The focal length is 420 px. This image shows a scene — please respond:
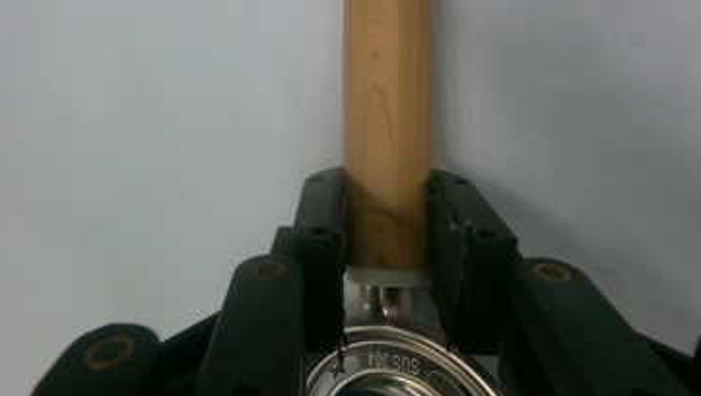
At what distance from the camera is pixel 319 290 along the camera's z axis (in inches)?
2.94

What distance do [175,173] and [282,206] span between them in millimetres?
37

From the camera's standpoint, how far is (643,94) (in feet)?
0.34

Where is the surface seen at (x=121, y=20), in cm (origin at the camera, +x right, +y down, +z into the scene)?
(-7.5, -5.8, 13.4)

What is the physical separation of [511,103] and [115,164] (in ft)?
0.40

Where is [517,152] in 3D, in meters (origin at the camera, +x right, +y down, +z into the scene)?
(0.043, -0.012, 0.109)

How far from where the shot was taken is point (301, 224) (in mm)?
77

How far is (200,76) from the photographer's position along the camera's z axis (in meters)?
0.13

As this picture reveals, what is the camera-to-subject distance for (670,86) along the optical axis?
0.333ft

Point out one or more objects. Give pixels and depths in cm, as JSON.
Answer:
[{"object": "round wooden handle", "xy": [387, 99], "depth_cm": 8.9}]

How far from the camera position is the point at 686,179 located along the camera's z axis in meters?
0.10

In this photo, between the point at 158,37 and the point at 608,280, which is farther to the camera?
the point at 158,37

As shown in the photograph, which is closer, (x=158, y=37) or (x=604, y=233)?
(x=604, y=233)

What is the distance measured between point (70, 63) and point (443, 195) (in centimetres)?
13.3

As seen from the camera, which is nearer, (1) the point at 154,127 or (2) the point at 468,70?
(2) the point at 468,70

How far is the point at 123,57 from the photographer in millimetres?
134

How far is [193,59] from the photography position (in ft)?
0.42

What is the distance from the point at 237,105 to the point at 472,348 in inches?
3.65
